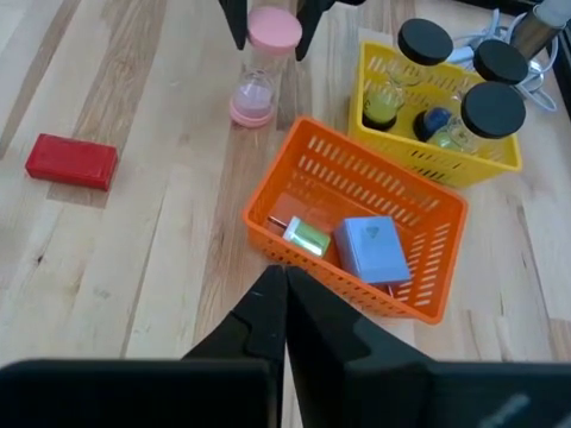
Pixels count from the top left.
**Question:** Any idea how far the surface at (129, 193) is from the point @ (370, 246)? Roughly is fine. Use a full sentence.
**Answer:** The 3D distance between the surface at (129, 193) and the point @ (370, 246) comes to 201 millimeters.

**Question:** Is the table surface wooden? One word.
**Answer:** Yes

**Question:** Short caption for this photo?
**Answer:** Robot gripper above baskets on a table

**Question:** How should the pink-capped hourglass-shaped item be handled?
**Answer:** Gently, keeping it upright

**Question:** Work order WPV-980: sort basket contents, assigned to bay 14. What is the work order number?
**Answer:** The work order number is WPV-980.

